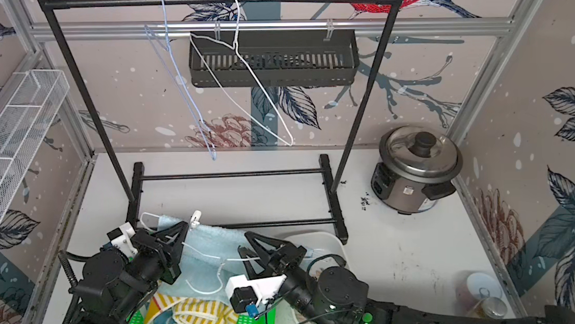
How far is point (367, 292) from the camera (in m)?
0.52
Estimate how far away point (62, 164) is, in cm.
115.3
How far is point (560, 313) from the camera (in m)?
0.45
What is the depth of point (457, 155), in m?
0.96
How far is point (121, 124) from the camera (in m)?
1.22
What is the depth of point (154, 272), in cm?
63.8
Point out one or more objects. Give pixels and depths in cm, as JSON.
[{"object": "yellow striped towel", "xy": [205, 320], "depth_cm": 81.9}, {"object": "silver rice cooker", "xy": [419, 165], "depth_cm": 94.5}]
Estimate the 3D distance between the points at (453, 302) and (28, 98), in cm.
113.8
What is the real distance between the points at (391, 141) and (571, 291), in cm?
49.5
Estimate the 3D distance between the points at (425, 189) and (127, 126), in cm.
89.9
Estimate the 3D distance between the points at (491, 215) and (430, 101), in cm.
37.5
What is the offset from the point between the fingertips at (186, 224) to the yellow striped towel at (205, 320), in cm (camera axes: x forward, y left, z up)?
9.1, -2.6, -21.7
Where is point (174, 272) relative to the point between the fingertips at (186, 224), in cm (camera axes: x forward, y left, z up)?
-5.5, 1.2, -7.9
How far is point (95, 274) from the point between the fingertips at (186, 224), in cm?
21.9
